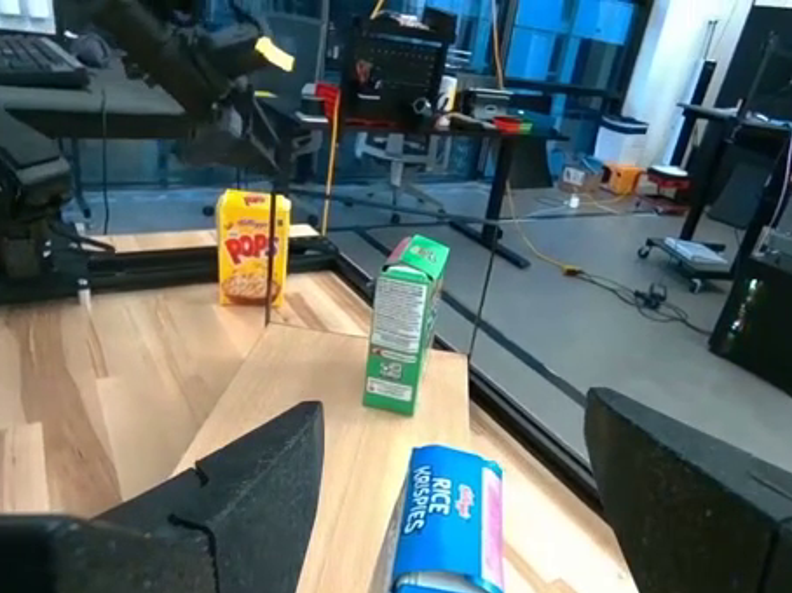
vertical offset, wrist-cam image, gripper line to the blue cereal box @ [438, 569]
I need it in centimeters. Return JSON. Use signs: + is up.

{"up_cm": -7.9}

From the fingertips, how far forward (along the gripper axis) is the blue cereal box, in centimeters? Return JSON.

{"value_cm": 4.0}

